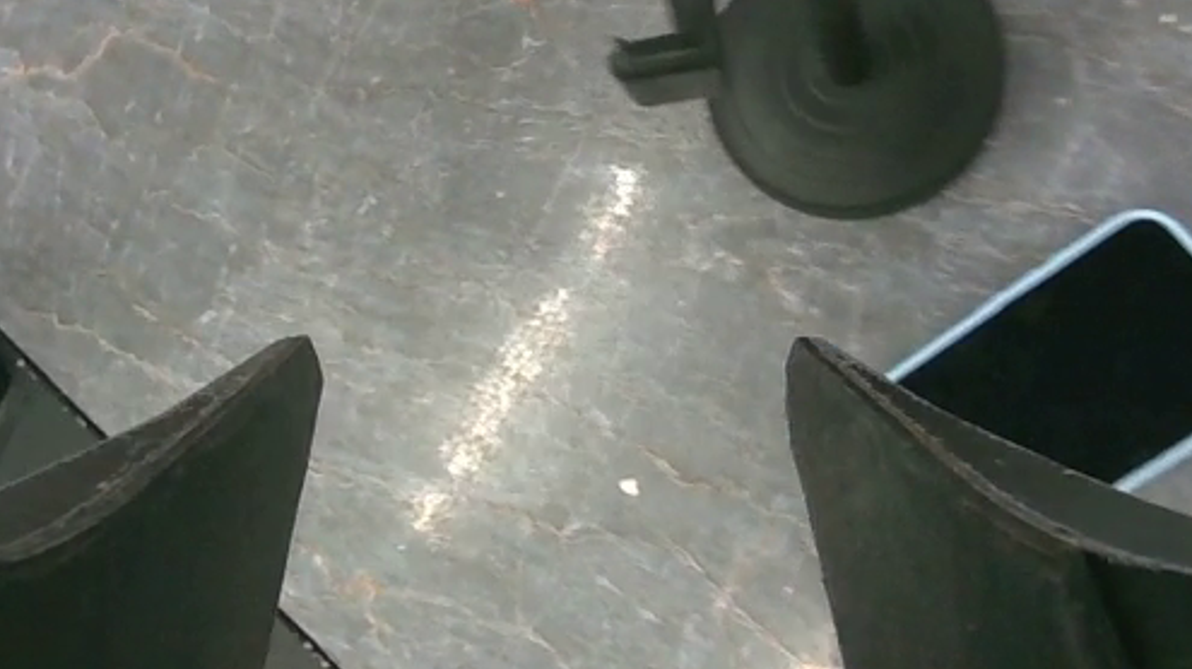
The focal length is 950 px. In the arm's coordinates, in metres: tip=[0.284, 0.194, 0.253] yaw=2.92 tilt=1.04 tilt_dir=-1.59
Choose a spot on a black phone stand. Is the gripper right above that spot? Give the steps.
Black phone stand: pixel (848, 70)
Spot straight below the gripper: (760, 361)
Error right in the image ≈ 0.040 m
Error up in the image ≈ 0.103 m
Image right, in the arm's axes = (cos(yaw), sin(yaw)) = (cos(2.92), sin(2.92)) = (-0.976, 0.220)
Image up, in the arm's axes = (-sin(yaw), cos(yaw)) = (-0.220, -0.976)
Move = error right × image right + error up × image up = 0.040 × (-0.976, 0.220) + 0.103 × (-0.220, -0.976) = (-0.062, -0.092) m
Target = tip + move = (0.284, 0.194) + (-0.062, -0.092) = (0.222, 0.102) m
Length of the move = √((-0.062)² + (-0.092)²) = 0.111 m
Lined up (within 0.02 m)? 0.111 ≥ 0.02, so no
